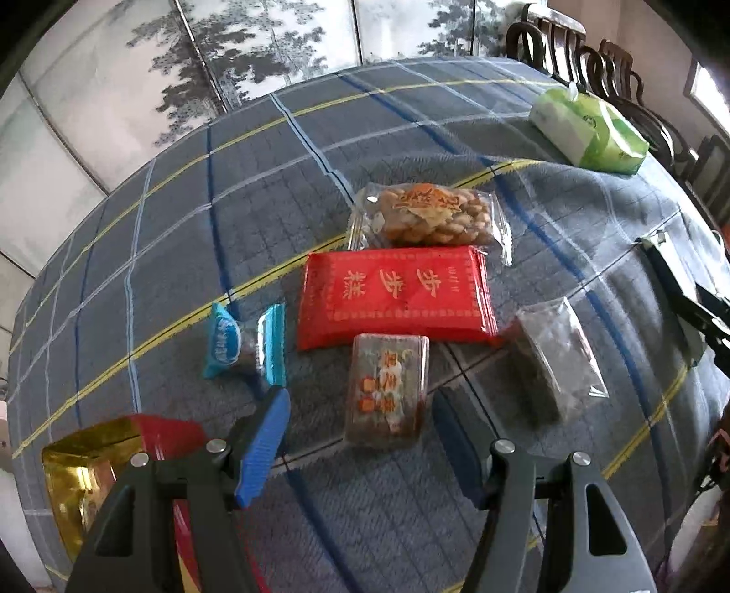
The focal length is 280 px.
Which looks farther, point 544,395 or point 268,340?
point 268,340

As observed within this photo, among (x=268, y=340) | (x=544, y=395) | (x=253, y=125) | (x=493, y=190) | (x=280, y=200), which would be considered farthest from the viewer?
(x=253, y=125)

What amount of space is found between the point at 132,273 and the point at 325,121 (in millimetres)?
246

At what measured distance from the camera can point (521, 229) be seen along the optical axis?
162mm

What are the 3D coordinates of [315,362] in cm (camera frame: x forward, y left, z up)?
(14.5, 2.4, -2.5)

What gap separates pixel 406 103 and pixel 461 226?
21.0 centimetres

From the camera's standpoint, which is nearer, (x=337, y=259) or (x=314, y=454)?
(x=314, y=454)

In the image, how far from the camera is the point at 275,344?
137mm

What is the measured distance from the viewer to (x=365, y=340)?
0.12 metres

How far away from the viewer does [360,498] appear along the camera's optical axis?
115 millimetres

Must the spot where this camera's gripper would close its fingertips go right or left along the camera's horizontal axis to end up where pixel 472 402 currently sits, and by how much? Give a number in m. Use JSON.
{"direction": "right", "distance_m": 0.057}

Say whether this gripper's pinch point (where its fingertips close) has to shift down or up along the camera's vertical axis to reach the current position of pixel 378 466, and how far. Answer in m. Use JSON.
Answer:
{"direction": "down", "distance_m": 0.038}

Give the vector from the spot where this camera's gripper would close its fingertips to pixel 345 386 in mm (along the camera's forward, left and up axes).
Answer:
(8, 7, -1)

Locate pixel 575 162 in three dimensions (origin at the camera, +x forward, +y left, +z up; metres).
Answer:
(0.185, -0.214, 0.152)

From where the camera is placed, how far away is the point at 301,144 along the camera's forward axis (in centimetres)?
22.8

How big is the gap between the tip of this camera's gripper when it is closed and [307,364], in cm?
3.2

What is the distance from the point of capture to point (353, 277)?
147 mm

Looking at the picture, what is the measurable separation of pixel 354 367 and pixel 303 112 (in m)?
0.30

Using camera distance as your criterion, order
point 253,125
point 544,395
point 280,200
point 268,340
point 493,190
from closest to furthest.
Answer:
1. point 544,395
2. point 268,340
3. point 493,190
4. point 280,200
5. point 253,125

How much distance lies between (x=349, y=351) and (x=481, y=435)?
0.273ft

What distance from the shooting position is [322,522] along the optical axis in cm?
11.2

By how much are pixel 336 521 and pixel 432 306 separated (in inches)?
4.69

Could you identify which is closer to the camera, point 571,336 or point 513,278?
point 571,336

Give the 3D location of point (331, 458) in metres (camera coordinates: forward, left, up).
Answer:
(0.125, 0.014, -0.070)

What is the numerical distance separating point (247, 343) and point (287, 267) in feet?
0.19

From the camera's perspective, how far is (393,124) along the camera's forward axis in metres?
0.23

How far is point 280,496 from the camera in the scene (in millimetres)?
119
